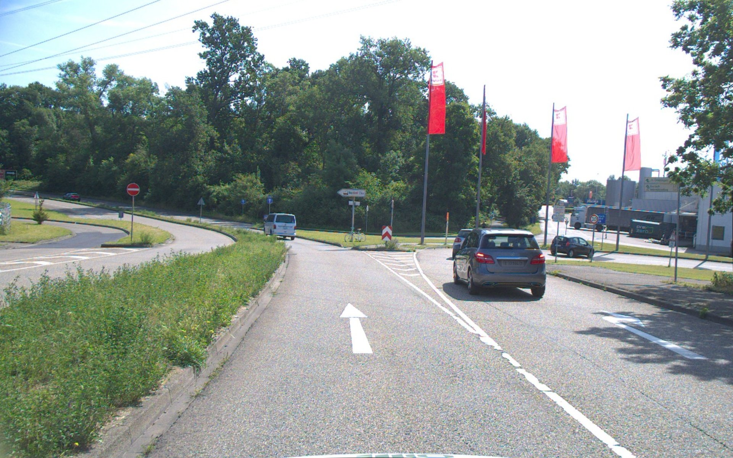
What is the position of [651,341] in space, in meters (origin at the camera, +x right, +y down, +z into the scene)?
(3.94, 1.57, 8.69)

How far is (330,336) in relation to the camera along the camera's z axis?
866 cm

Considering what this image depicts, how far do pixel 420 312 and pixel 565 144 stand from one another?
43.2 m

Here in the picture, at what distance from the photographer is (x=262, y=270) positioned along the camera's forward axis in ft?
44.9

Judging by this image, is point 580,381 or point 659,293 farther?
point 659,293

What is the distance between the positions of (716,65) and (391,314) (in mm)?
8825

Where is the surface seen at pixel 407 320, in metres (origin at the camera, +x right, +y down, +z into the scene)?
(0.58, 1.53, 10.38)

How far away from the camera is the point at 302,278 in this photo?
58.3 feet

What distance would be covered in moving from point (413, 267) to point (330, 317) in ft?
42.2

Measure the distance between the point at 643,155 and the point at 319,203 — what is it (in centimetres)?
3845

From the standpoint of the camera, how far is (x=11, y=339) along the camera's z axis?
4.49m

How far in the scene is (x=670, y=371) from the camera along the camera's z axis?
22.5 feet

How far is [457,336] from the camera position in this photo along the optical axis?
8.94 metres

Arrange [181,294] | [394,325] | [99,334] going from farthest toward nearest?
[394,325], [181,294], [99,334]

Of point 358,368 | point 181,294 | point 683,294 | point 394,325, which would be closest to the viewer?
point 358,368

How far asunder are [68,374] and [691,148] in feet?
54.7

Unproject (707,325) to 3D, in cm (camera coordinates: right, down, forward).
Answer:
(564, 161, 1036)

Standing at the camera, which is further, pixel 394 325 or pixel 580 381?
pixel 394 325

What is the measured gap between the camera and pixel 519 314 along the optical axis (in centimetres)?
1146

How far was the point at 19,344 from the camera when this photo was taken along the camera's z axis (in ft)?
15.7

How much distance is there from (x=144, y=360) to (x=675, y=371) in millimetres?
5597

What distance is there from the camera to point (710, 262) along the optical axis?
5209 centimetres
